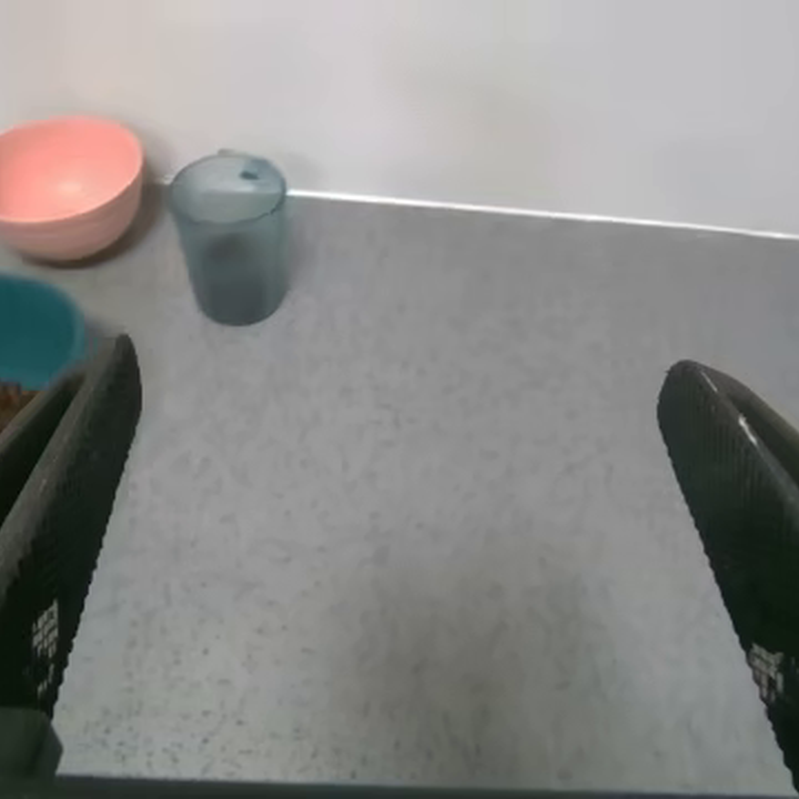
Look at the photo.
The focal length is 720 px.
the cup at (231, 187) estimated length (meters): 0.132
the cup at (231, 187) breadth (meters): 0.073
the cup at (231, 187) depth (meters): 0.561
